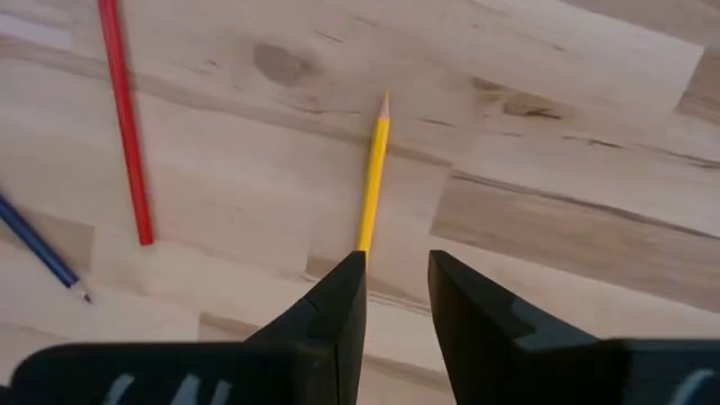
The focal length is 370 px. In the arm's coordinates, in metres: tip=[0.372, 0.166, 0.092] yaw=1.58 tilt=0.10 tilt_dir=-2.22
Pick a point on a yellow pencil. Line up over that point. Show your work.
Yellow pencil: pixel (376, 159)
Spot straight below the gripper: (400, 184)
Gap right in the image ~ -0.014 m
Gap up in the image ~ 0.015 m
Image right, in the arm's axes = (cos(yaw), sin(yaw)) = (cos(1.58), sin(1.58)) = (-0.009, 1.000)
Image up, in the arm's axes = (-sin(yaw), cos(yaw)) = (-1.000, -0.009)
Move = gap right * image right + gap up * image up = -0.014 * (-0.009, 1.000) + 0.015 * (-1.000, -0.009) = (-0.015, -0.014) m
Target = tip + move = (0.372, 0.166) + (-0.015, -0.014) = (0.357, 0.152) m
Length of the move = sqrt((-0.015)**2 + (-0.014)**2) = 0.021 m
Lined up before the move (within 0.02 m)? 0.021 >= 0.02, so no
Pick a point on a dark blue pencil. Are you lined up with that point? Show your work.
Dark blue pencil: pixel (11, 215)
Spot straight below the gripper: (400, 184)
Gap right in the image ~ -0.225 m
Gap up in the image ~ -0.019 m
Image right, in the arm's axes = (cos(yaw), sin(yaw)) = (cos(1.58), sin(1.58)) = (-0.009, 1.000)
Image up, in the arm's axes = (-sin(yaw), cos(yaw)) = (-1.000, -0.009)
Move = gap right * image right + gap up * image up = -0.225 * (-0.009, 1.000) + (-0.019) * (-1.000, -0.009) = (0.021, -0.225) m
Target = tip + move = (0.372, 0.166) + (0.021, -0.225) = (0.393, -0.059) m
Length of the move = sqrt(0.021**2 + (-0.225)**2) = 0.226 m
Lined up (within 0.02 m)? 0.226 >= 0.02, so no
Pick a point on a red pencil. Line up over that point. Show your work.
Red pencil: pixel (133, 153)
Spot straight below the gripper: (400, 184)
Gap right in the image ~ -0.147 m
Gap up in the image ~ 0.017 m
Image right, in the arm's axes = (cos(yaw), sin(yaw)) = (cos(1.58), sin(1.58)) = (-0.009, 1.000)
Image up, in the arm's axes = (-sin(yaw), cos(yaw)) = (-1.000, -0.009)
Move = gap right * image right + gap up * image up = -0.147 * (-0.009, 1.000) + 0.017 * (-1.000, -0.009) = (-0.016, -0.147) m
Target = tip + move = (0.372, 0.166) + (-0.016, -0.147) = (0.356, 0.019) m
Length of the move = sqrt((-0.016)**2 + (-0.147)**2) = 0.148 m
Lined up before the move (within 0.02 m)? 0.148 >= 0.02, so no
